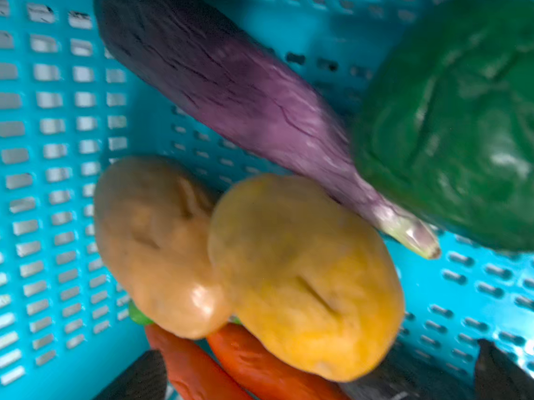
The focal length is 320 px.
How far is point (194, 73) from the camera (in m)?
0.116
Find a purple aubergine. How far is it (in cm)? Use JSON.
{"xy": [180, 44], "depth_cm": 11.5}
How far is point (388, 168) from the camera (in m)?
0.079
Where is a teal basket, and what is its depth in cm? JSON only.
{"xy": [1, 109], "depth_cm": 12.4}
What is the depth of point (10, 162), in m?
0.132
